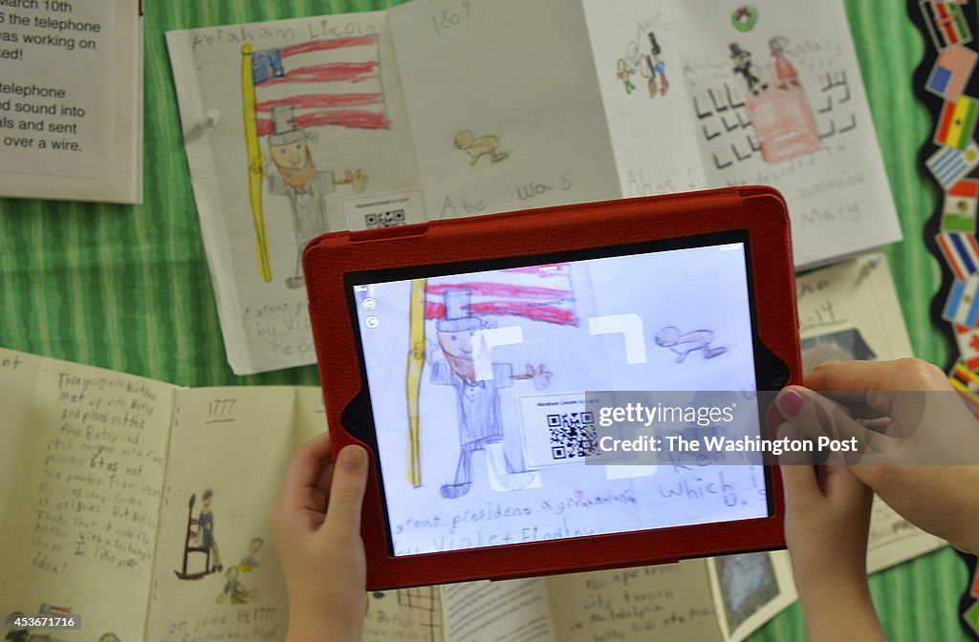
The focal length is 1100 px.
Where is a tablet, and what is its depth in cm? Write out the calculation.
Position in the image: (558, 383)
Endpoints: (327, 414), (797, 348)
Size in pixels = √((797 − 327)² + (414 − 348)²) = 475 px
Physical size ≈ 21.0 cm
Depth = focal length × physical size / size in pixels = 1100 × 21.0 / 475 = 48.6 cm
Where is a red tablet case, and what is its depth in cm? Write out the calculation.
Position in the image: (538, 242)
Endpoints: (327, 417), (793, 288)
Size in pixels = √((793 − 327)² + (417 − 288)²) = 484 px
Physical size ≈ 20.8 cm
Depth = focal length × physical size / size in pixels = 1100 × 20.8 / 484 = 47.3 cm
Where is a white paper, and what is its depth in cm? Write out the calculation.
Position in the image: (291, 205)
Endpoints: (247, 373), (312, 17)
Size in pixels = √((312 − 247)² + (373 − 17)²) = 362 px
Physical size ≈ 20.3 cm
Depth = focal length × physical size / size in pixels = 1100 × 20.3 / 362 = 61.7 cm
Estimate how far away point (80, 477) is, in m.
0.59
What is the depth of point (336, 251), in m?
0.47
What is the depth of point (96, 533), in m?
0.59
